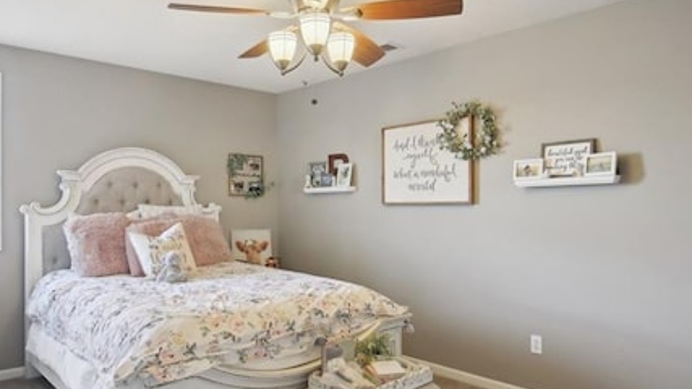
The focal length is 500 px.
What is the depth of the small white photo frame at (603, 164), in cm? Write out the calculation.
Endpoints: (585, 164), (618, 164)
Real size ≈ 19.2 cm
Apparent size = 618 - 585 = 33 px
Distance = focal length · real size / apparent size = 500 · 19.2 / 33 = 290.9 cm
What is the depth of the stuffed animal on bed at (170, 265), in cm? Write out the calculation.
Endpoints: (156, 273), (189, 273)
Real size ≈ 21.6 cm
Apparent size = 189 - 156 = 33 px
Distance = focal length · real size / apparent size = 500 · 21.6 / 33 = 327.3 cm
